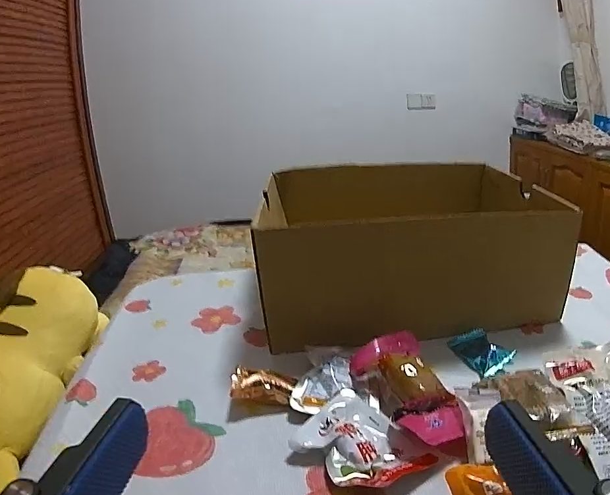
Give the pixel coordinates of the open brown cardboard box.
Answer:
(415, 277)

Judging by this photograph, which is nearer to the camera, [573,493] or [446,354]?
[573,493]

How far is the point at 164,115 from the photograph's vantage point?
206.9 centimetres

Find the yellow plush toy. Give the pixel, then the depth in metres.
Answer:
(12, 369), 0.502 metres

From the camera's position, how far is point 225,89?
204.4 cm

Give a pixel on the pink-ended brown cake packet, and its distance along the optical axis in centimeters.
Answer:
(410, 386), 26.9 centimeters

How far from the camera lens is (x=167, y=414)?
0.29 metres

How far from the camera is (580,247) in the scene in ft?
1.73

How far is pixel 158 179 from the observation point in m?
2.20

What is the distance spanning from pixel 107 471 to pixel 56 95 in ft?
3.99

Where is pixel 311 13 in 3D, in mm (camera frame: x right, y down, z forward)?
(23, -1263, 1919)

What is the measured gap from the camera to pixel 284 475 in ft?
0.77

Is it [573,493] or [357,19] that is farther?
[357,19]

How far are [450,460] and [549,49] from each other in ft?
8.81

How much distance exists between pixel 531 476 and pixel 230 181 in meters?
2.25

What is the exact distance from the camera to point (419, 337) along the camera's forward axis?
1.189 ft

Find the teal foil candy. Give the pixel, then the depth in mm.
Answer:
[479,351], 323 mm

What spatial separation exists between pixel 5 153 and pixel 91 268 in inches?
18.62

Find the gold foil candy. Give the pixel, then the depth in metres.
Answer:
(260,386), 0.293 metres

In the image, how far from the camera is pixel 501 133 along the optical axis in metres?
2.20

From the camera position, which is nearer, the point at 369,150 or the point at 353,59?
the point at 353,59

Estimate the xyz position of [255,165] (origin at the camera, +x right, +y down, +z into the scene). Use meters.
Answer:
(-0.276, -0.457, 2.215)
